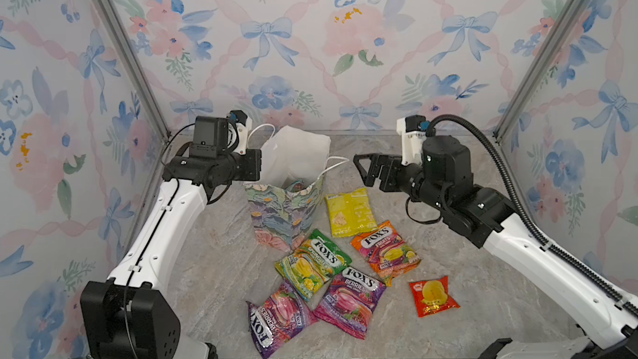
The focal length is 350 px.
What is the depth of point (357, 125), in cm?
126.0
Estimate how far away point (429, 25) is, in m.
0.974
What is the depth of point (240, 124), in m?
0.731
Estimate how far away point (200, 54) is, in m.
1.036
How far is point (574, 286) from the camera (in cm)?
44.1
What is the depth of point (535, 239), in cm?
48.4
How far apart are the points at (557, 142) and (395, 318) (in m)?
0.674
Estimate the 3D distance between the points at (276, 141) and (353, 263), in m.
0.378
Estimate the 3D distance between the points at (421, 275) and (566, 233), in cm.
41.3
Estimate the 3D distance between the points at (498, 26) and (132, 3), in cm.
98.3
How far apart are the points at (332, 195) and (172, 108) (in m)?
0.623
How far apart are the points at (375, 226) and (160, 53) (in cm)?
79.8
